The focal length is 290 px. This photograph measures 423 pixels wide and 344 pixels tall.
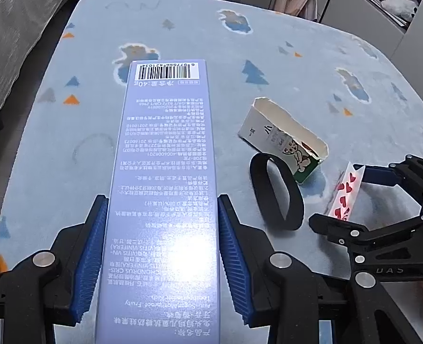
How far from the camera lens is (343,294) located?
78mm

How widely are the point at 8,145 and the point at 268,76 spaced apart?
2.267 feet

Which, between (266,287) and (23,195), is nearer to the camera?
(266,287)

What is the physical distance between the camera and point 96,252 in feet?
0.301

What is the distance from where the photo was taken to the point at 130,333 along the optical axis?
8.7cm

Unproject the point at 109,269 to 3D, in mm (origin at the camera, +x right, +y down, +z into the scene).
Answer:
(-35, 36, 97)

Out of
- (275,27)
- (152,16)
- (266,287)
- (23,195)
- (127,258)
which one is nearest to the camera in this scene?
(266,287)

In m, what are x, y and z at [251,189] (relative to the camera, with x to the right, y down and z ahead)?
(0.034, 0.015, 0.248)

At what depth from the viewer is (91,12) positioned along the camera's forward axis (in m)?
0.361

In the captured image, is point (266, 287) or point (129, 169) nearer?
point (266, 287)

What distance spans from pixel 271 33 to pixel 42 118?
1.279 ft

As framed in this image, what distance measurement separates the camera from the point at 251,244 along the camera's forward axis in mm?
94

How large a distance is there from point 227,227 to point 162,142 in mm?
48

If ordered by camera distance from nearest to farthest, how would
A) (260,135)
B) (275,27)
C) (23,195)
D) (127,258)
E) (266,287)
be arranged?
(266,287) < (127,258) < (23,195) < (260,135) < (275,27)

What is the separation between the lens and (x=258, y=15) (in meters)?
0.492

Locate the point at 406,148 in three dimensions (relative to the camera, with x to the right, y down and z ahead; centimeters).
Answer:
(29.6, -2.5, 36.6)

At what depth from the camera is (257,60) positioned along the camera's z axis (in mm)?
379

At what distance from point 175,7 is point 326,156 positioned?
13.86 inches

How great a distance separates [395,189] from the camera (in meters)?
0.305

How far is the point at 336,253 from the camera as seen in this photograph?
0.762 feet

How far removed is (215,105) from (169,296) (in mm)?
234

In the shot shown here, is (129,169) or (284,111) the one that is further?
(284,111)

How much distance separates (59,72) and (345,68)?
1.490 feet
